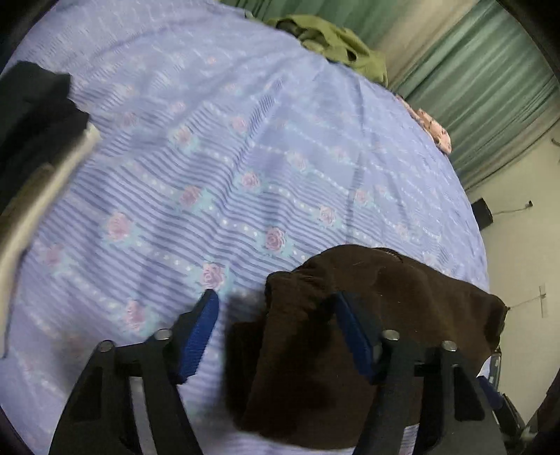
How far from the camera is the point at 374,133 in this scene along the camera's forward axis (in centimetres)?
35.7

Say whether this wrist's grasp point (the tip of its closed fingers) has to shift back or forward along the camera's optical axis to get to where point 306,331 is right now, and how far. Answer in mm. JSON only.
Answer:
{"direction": "back", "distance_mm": 19}

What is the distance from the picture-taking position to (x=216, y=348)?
13.2 centimetres

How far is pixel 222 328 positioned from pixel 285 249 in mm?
84

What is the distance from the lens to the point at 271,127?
0.780 ft

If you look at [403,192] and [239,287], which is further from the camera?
[403,192]

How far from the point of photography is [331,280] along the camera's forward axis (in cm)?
12.5

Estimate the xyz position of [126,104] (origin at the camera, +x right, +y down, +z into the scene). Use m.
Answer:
(-0.176, -0.156, 0.169)

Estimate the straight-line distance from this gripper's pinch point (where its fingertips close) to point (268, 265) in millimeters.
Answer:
44

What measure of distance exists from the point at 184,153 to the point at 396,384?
0.708 feet

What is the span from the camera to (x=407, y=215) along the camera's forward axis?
0.286 metres

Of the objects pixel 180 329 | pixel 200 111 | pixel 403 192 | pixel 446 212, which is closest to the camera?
pixel 180 329

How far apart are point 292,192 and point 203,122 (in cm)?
12.2

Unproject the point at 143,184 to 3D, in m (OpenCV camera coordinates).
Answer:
(-0.112, -0.044, 0.151)

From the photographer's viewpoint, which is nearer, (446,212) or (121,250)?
(121,250)

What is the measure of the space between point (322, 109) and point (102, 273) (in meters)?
0.362

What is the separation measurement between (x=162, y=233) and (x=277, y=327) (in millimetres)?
107

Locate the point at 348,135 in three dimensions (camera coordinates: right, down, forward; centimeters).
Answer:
(11.1, -15.8, 29.6)

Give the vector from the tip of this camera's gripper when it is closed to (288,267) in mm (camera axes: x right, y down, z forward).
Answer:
(10, -9, 48)

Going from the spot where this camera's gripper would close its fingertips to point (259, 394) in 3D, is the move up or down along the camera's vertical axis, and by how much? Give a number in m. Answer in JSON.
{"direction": "down", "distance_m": 0.052}

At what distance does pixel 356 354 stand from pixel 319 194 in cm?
17.7

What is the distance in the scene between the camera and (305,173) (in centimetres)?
22.9

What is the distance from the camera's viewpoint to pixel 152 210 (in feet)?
0.485

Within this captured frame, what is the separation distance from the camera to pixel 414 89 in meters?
1.273

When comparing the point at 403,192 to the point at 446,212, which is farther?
the point at 446,212

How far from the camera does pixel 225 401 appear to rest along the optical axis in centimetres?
11.8

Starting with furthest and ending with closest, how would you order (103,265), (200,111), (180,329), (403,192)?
(403,192)
(200,111)
(103,265)
(180,329)
